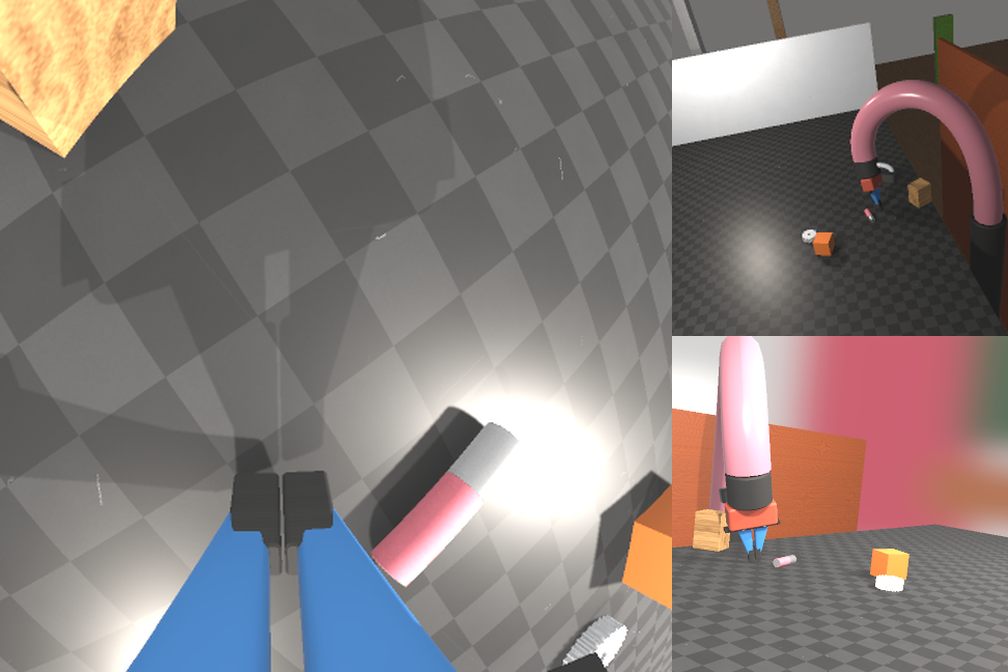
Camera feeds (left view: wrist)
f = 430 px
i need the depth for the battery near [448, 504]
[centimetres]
About 10.4 centimetres
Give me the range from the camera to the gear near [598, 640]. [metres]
About 0.156 metres
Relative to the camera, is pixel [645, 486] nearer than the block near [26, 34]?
No
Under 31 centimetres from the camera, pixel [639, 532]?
Yes
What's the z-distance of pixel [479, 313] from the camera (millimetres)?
About 118 millimetres
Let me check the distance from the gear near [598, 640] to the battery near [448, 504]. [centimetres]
About 17.1 centimetres
